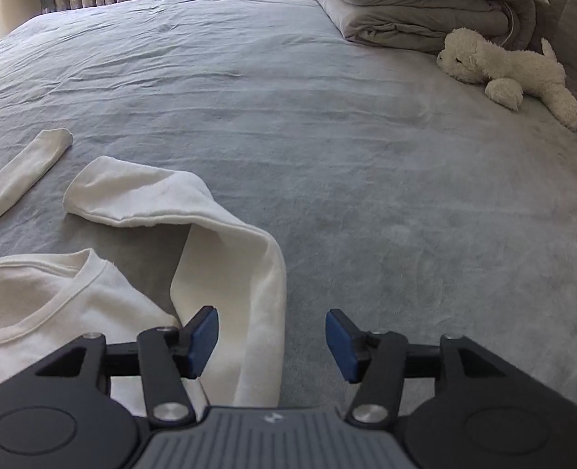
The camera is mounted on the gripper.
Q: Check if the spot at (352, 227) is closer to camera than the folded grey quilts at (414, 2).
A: yes
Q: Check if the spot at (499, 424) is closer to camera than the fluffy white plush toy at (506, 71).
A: yes
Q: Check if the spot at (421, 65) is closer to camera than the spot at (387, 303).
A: no
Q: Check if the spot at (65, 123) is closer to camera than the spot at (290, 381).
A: no
